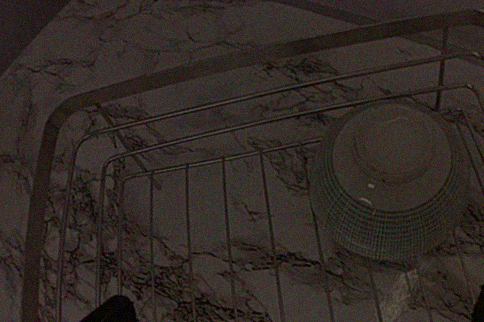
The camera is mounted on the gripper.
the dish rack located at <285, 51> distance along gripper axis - 17 cm
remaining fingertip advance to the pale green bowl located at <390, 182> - 11 cm
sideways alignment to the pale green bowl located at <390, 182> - right by 5 cm
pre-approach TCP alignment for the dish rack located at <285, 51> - left by 1 cm, up by 2 cm
